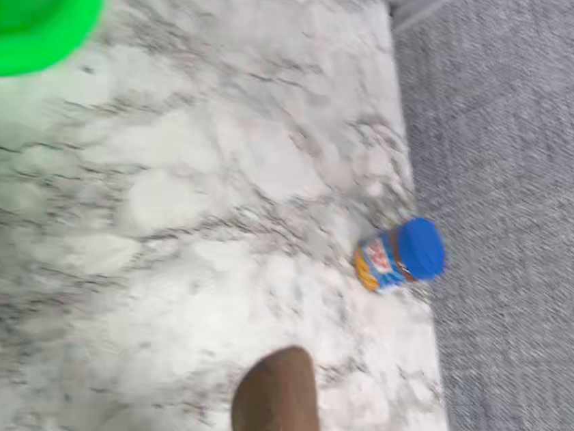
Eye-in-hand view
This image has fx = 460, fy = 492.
Query: Which side of the blue-lidded jar near (x=399, y=255) would you tap to send it toward the middle of the picture, left or right?
Result: Right.
Query: Panning which way, right or left, would carry the blue-lidded jar near (x=399, y=255) out of view before it ever reaches the centre?
Result: Left.
